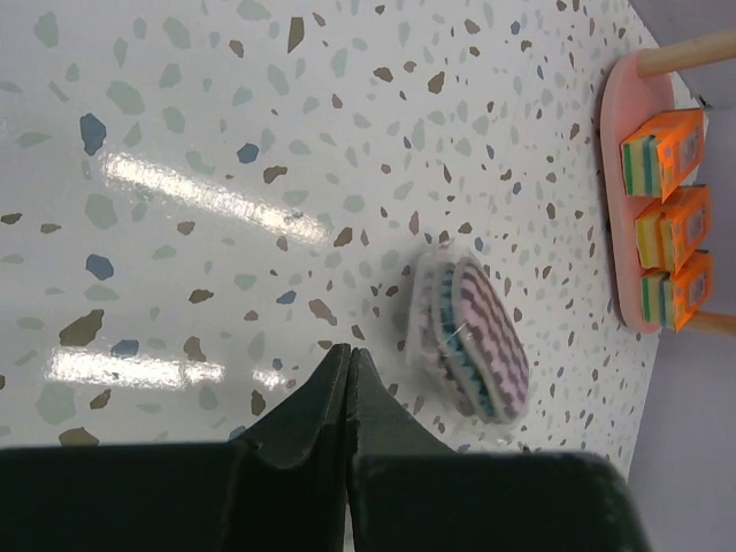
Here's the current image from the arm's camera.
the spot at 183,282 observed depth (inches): 11.1
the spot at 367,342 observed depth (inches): 14.9
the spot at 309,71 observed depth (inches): 12.4
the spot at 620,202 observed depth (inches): 22.1
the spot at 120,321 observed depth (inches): 10.3
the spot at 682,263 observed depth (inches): 22.6
